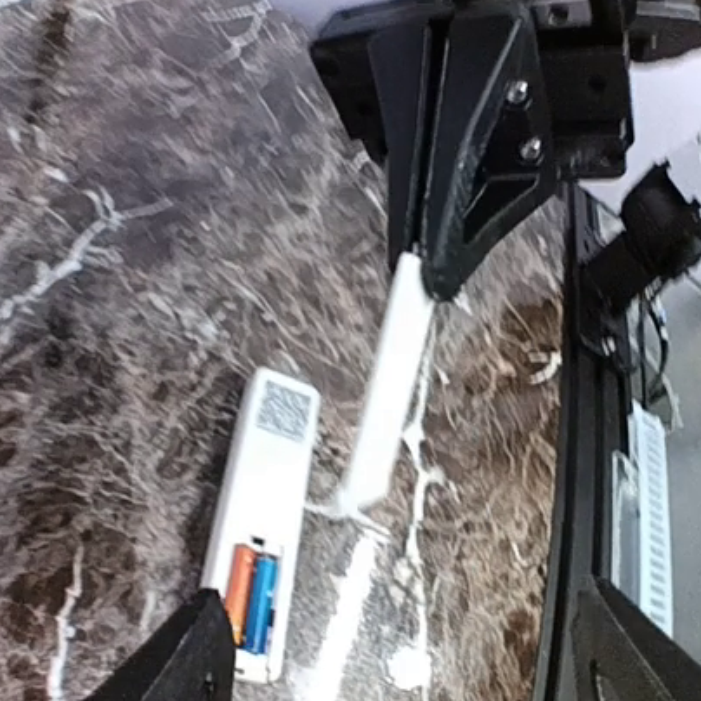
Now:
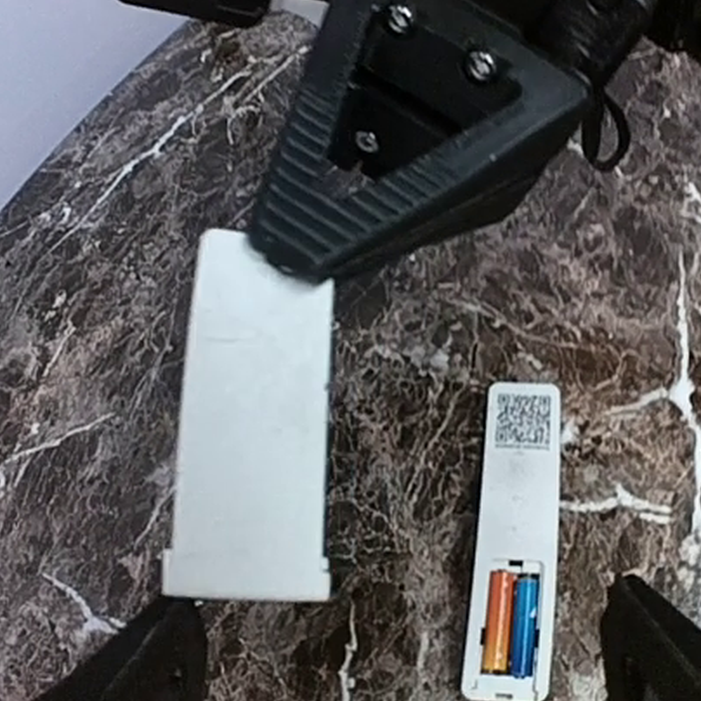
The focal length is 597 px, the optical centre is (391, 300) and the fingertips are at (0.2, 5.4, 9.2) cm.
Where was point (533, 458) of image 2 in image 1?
[288, 448]
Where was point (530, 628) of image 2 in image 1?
[265, 607]
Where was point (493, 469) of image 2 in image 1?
[251, 446]
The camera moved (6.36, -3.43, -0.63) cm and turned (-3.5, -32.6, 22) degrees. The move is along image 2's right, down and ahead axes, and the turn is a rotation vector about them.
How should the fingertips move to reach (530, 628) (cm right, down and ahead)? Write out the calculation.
In image 1: (265, 607)
Lens distortion: too large to triangulate
Depth ≈ 21.4 cm
Right of the camera ≈ 5.7 cm
Down from the camera ≈ 13.4 cm
Offset = (right, down, depth) - fingertips = (5.7, 13.4, 21.4) - (0.2, 5.4, 9.2) = (5.5, 8.0, 12.2) cm
Would closing now pinch that exact spot? no
